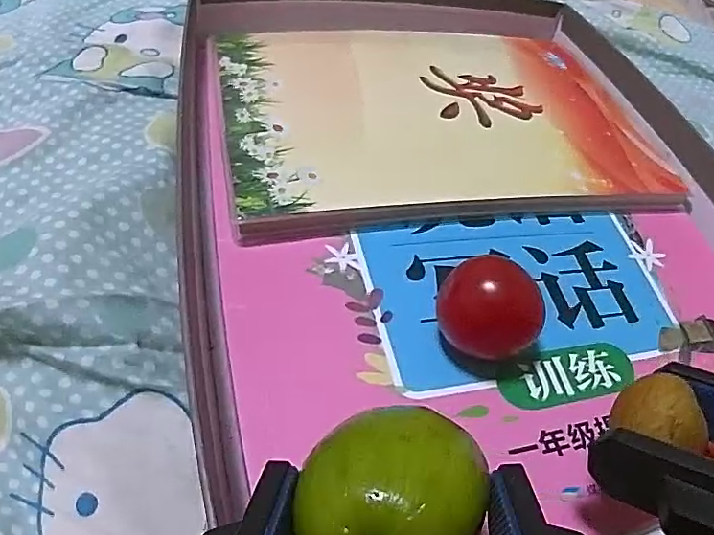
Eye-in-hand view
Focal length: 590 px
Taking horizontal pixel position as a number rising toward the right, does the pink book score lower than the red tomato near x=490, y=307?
yes
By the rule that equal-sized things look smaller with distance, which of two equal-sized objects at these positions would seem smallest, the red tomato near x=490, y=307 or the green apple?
the red tomato
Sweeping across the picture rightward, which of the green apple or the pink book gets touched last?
the green apple
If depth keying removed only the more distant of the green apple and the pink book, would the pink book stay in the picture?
no
